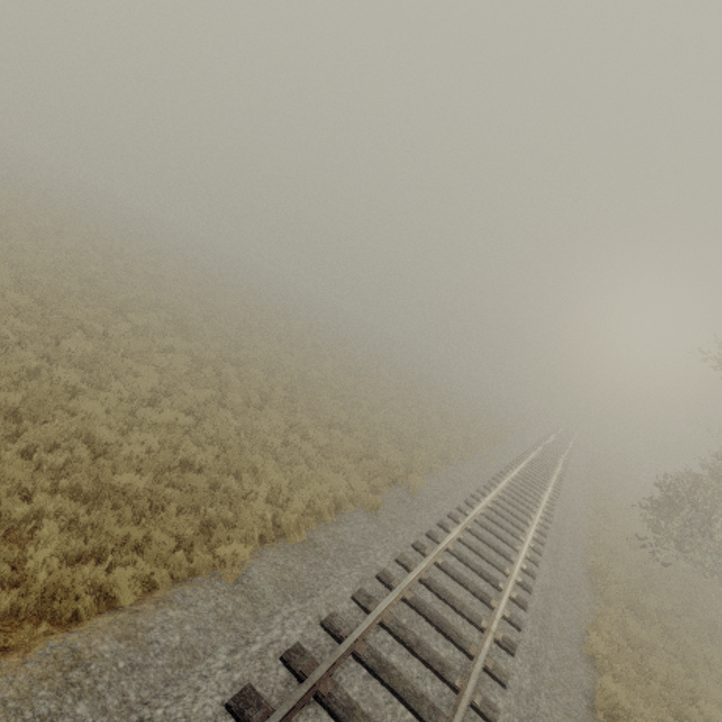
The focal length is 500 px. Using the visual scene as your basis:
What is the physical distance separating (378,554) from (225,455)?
150 inches

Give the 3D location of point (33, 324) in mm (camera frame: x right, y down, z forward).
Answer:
(-8399, -957, 12047)

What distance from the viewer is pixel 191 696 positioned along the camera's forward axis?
5.43 metres

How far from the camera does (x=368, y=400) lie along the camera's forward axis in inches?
975

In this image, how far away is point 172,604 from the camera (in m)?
6.61

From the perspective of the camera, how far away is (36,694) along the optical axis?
471 centimetres

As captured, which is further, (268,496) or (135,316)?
(135,316)

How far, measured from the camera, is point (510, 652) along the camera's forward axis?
9614 mm

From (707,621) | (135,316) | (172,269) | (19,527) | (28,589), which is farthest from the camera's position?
(172,269)

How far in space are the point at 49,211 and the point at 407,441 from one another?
24.3 metres

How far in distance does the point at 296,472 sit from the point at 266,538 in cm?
305

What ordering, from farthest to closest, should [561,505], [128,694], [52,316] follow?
1. [561,505]
2. [52,316]
3. [128,694]

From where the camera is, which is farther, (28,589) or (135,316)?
(135,316)

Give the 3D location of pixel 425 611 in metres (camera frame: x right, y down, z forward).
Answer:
(1.05, 4.25, 9.27)

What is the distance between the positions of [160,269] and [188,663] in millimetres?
27089

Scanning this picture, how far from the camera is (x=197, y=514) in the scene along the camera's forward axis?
921 cm

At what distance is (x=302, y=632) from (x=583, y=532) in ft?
58.3

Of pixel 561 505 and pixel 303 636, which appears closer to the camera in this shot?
pixel 303 636

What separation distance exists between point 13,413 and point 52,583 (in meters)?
4.71

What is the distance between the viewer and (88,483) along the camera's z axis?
805 cm

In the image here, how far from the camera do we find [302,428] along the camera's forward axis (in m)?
15.1

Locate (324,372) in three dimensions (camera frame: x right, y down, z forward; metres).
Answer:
(-1.99, 0.48, 25.69)

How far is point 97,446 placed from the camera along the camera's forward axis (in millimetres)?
9417
